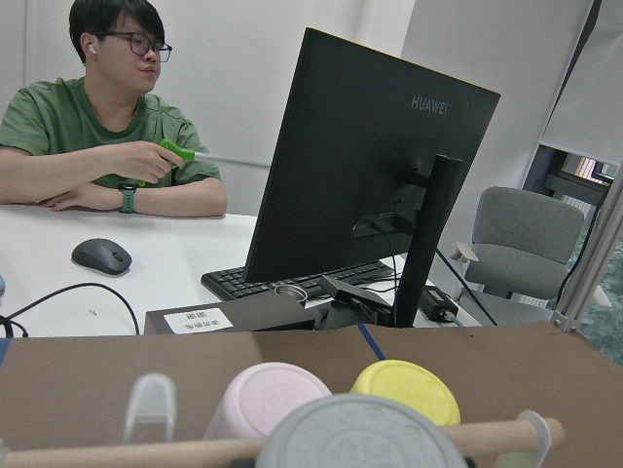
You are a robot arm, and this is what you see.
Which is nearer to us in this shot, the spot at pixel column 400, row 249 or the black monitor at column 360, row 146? The black monitor at column 360, row 146, I think.
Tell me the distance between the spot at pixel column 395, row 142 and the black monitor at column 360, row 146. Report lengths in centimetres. It's about 7.5 centimetres.
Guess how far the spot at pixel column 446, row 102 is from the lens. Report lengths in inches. 27.9 inches.
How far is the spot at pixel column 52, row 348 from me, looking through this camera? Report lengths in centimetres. About 44.0 centimetres from the camera.
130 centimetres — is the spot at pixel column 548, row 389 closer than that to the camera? yes
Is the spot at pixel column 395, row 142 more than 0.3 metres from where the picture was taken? yes
